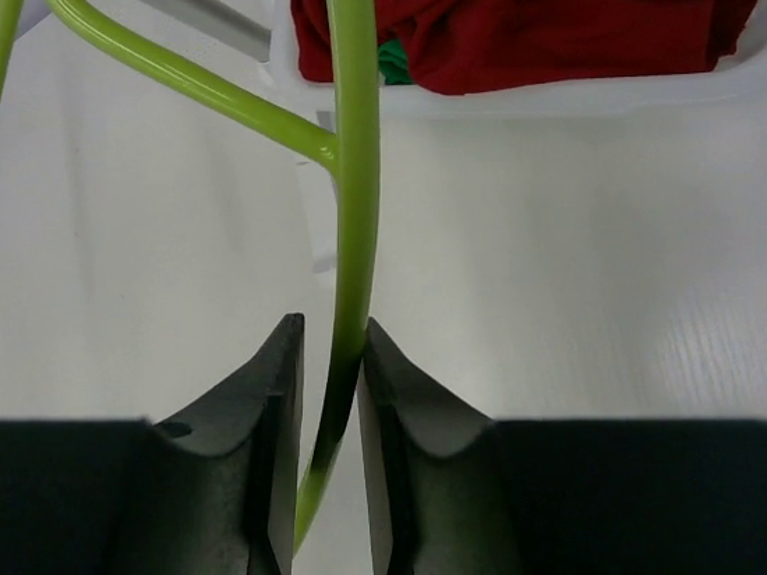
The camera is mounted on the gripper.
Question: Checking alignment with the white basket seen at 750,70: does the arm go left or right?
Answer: Right.

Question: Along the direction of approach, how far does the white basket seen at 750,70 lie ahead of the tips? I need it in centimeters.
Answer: 10.9 cm.

